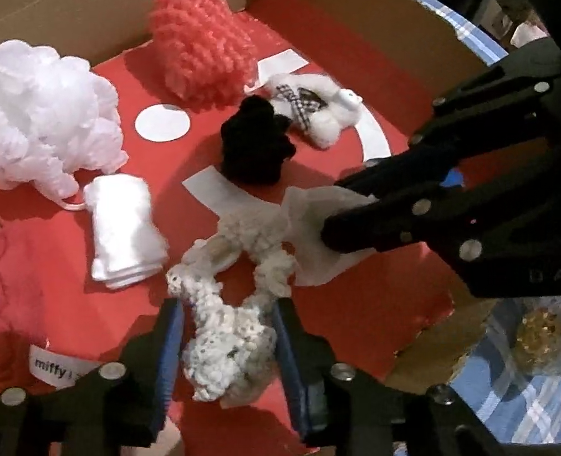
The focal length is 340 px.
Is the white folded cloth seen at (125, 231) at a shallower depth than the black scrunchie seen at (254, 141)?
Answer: Yes.
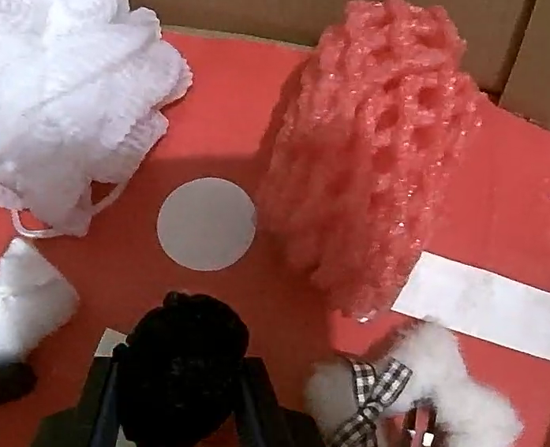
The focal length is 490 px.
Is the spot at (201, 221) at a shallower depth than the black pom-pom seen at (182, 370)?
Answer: No.
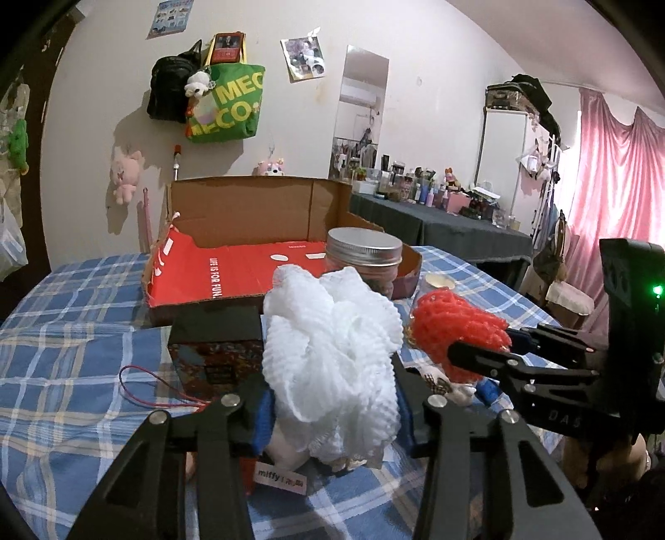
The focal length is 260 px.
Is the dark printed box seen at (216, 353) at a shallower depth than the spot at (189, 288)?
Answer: Yes.
